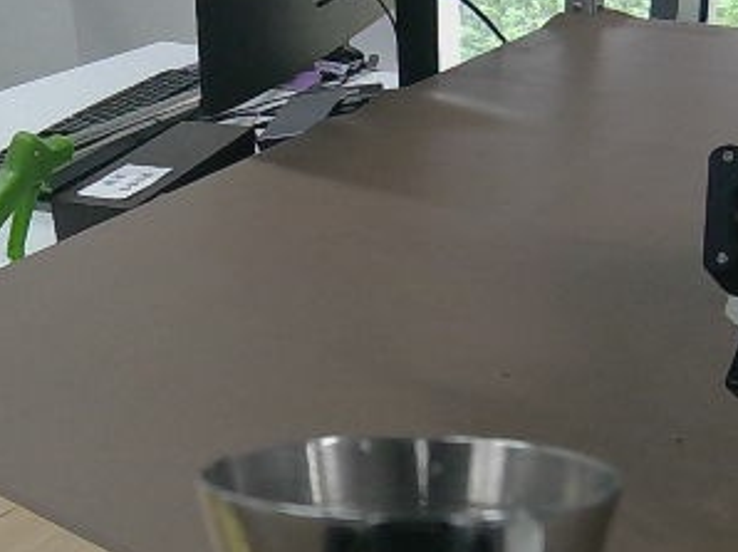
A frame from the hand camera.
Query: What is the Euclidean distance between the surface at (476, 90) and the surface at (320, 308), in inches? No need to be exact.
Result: Just about 18 inches.
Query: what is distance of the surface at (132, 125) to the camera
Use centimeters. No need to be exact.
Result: 117 centimeters.
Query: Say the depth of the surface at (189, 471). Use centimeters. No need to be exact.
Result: Roughly 52 centimeters from the viewpoint.
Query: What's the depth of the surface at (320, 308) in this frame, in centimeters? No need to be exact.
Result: It's roughly 67 centimeters from the lens.
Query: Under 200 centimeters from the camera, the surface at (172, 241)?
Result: Yes.
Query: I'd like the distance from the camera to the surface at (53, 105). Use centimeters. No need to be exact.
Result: Around 148 centimeters.
